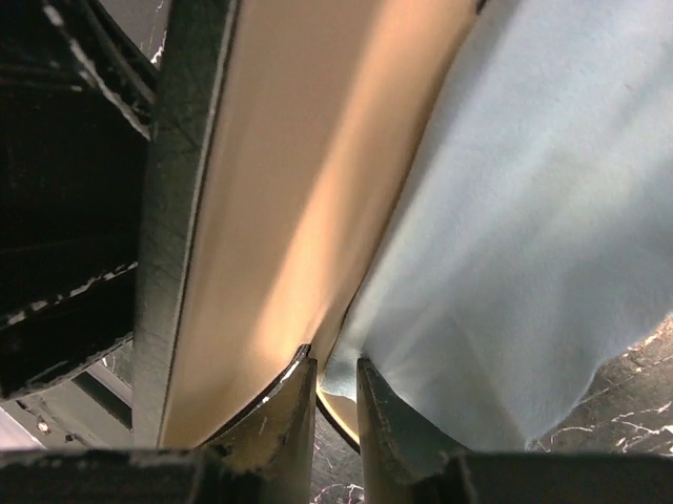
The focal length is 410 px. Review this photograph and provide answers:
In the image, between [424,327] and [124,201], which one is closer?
[124,201]

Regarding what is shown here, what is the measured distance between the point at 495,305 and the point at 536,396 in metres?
0.04

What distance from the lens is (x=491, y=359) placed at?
0.15m

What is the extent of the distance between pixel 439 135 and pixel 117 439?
0.29 m

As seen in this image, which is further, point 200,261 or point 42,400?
point 42,400

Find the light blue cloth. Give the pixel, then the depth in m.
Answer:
[526,210], 0.128 m

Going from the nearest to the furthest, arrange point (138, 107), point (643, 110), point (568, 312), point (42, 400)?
point (138, 107)
point (643, 110)
point (568, 312)
point (42, 400)

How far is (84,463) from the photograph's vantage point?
0.03 metres

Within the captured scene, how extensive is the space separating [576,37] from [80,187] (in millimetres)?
117

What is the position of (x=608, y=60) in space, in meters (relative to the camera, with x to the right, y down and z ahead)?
(0.068, -0.050, 0.104)

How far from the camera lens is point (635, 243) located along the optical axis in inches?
4.75

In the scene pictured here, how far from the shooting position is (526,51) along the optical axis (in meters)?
0.10

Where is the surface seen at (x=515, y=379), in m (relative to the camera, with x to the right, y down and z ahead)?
(0.062, 0.043, 0.144)

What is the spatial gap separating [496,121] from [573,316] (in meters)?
0.07

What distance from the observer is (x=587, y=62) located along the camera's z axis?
0.344 feet

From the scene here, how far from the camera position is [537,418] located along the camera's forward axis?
142mm

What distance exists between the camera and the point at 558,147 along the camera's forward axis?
0.12 m

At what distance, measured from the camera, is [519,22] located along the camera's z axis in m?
0.10
